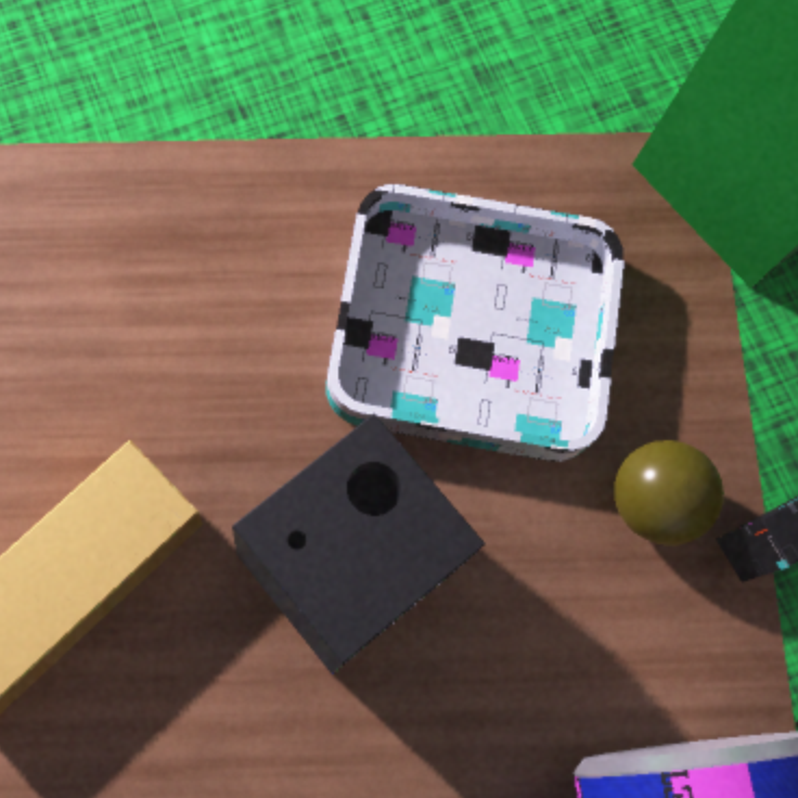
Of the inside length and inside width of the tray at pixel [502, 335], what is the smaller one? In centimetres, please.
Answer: 9.1 cm.
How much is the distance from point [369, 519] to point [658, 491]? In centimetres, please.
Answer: 11.4 cm.
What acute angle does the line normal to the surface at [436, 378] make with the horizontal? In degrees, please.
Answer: 90°.
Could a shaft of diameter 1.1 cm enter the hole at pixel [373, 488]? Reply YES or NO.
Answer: YES.
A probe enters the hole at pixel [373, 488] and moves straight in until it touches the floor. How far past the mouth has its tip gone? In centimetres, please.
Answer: 1.2 cm.
